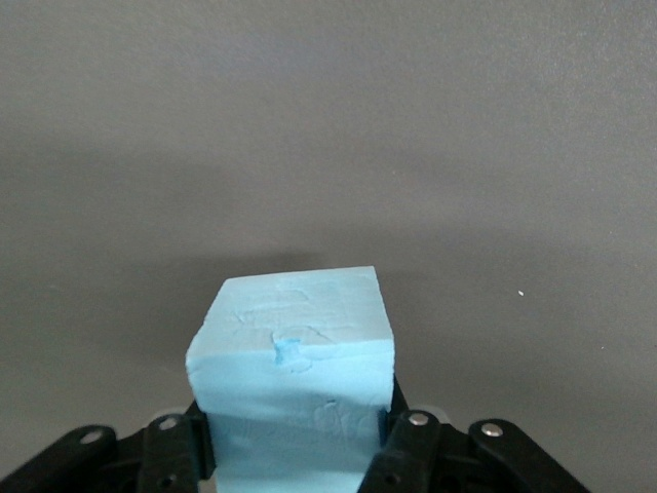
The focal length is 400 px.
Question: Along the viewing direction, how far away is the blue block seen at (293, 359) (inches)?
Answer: About 4.4 inches.

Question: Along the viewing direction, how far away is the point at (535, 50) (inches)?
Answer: About 7.1 inches.

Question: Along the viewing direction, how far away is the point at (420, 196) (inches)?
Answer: About 7.9 inches.

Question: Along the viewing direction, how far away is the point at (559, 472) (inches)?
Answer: About 3.6 inches.

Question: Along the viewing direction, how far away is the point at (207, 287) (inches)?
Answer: About 8.5 inches.

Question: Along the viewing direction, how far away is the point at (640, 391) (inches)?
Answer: About 9.3 inches.

